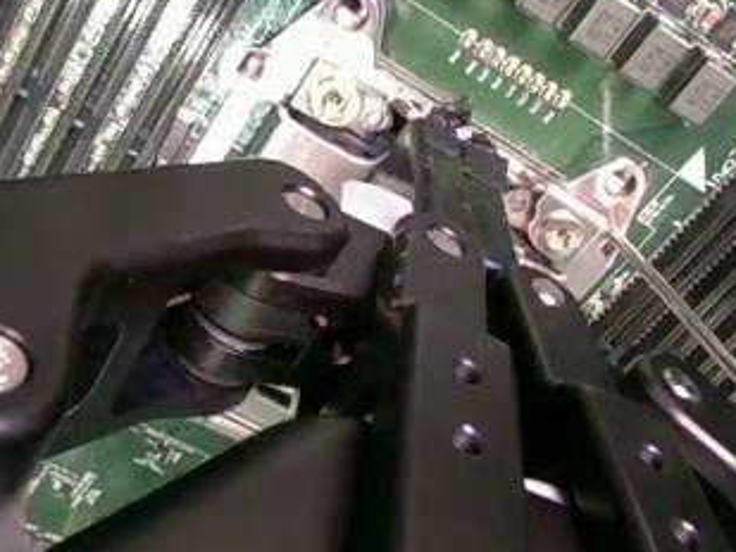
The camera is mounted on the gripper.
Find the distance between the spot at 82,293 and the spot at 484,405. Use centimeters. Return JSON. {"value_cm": 3.9}
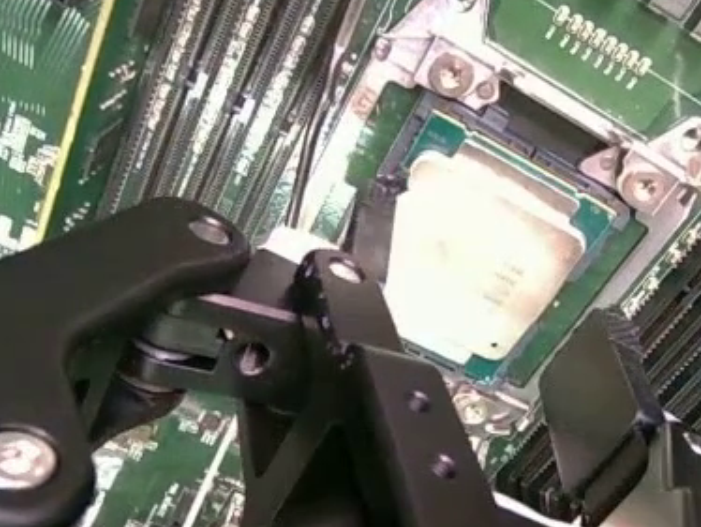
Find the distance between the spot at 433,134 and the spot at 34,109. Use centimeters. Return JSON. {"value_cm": 8.5}
